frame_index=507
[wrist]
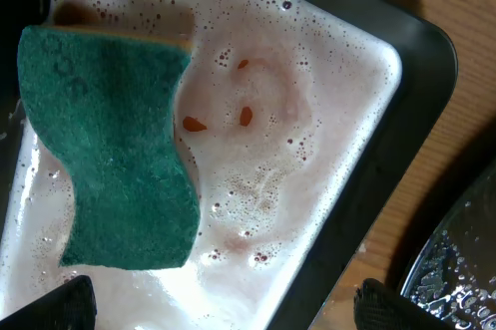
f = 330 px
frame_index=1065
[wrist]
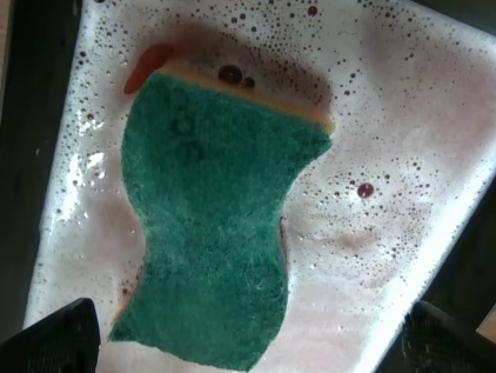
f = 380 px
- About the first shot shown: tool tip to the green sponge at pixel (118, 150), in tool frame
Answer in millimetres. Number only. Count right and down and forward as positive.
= -46, -21, 65
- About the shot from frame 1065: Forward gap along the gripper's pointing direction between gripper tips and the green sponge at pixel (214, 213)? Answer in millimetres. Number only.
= 53
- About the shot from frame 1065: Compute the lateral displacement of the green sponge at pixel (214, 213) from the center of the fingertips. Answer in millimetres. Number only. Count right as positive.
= -13
